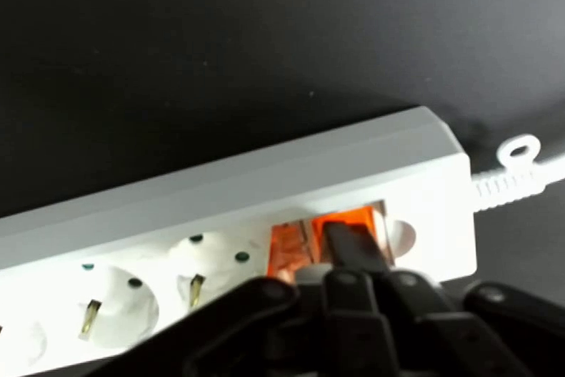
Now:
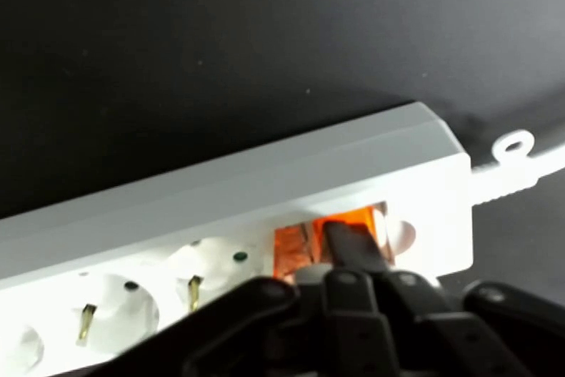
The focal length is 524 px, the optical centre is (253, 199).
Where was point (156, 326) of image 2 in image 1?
[157, 323]
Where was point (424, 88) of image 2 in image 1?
[429, 92]
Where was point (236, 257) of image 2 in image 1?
[238, 257]
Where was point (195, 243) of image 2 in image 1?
[195, 240]
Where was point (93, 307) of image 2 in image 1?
[98, 303]
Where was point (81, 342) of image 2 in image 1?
[83, 336]
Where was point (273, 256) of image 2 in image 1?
[269, 252]
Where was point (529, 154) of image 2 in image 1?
[536, 160]
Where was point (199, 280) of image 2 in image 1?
[201, 280]
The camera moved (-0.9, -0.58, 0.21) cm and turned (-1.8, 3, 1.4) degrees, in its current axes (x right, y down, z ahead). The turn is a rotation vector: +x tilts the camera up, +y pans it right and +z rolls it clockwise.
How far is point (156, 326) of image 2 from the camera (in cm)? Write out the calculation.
Match in image 1: (157, 323)
Lens distortion: small
Without the rotation = (157, 323) rotated by (1.8, -3, -1.4) degrees = (132, 310)
Disparity in x = 132 - 156 = -24 px
Pixels from centre = 132 - 253 = -121 px
Depth = (focal length * move right - pixels from centre * move ahead) / disparity = (524 * (-0.9) - (-121) * 0.21) / (-24) = (-471.6 - (-25.41)) / (-24) = -446.19 / (-24) = 18.6 cm
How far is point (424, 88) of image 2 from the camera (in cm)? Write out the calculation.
Match in image 1: (429, 92)
Lens distortion: small
Without the rotation = (429, 92) rotated by (1.8, -3, -1.4) degrees = (397, 73)
Disparity in x = 397 - 424 = -27 px
Pixels from centre = 397 - 253 = 144 px
Depth = (focal length * move right - pixels from centre * move ahead) / disparity = (524 * (-0.9) - 144 * 0.21) / (-27) = (-471.6 - 30.24) / (-27) = -501.84 / (-27) = 18.6 cm
